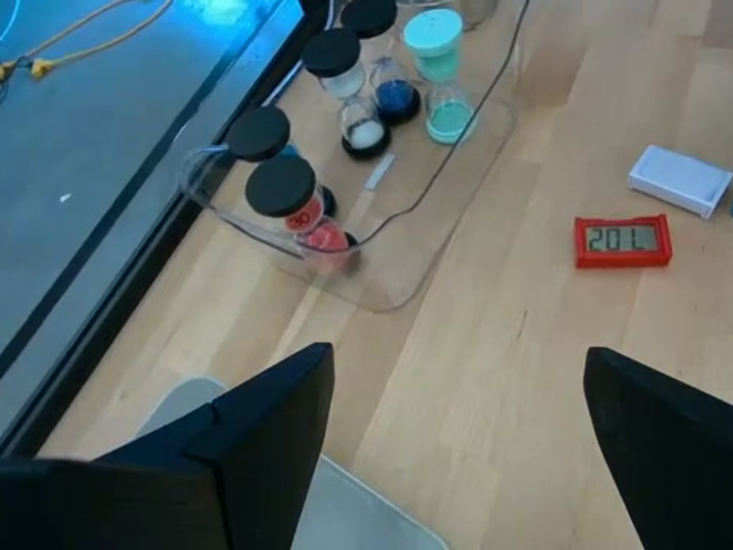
Depth-wise, along the approach, the red clock located at column 617, row 243 lies in front of the fingers by 9.4 inches.
For alignment with the sand timer located at column 330, row 55, the direction of travel is left.
The gripper, to aim squarely at the sand timer located at column 330, row 55, must move in the image up.
The fingertips would come level with the sand timer located at column 330, row 55 after a forward move of 12.1 inches.
